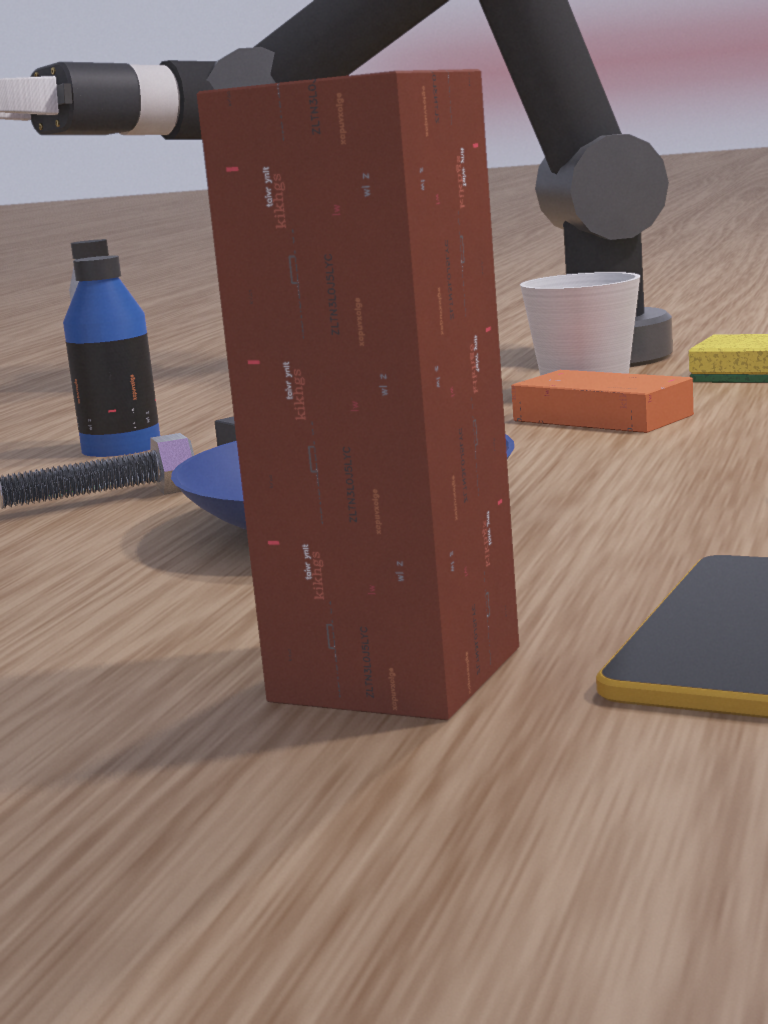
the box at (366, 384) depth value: 48 cm.
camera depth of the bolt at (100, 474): 84 cm.
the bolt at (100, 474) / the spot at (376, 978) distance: 53 cm.
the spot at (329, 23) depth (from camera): 110 cm.
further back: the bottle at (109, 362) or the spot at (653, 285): The spot at (653, 285).
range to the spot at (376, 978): 35 cm.
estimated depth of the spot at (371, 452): 48 cm.
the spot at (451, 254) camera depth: 49 cm.
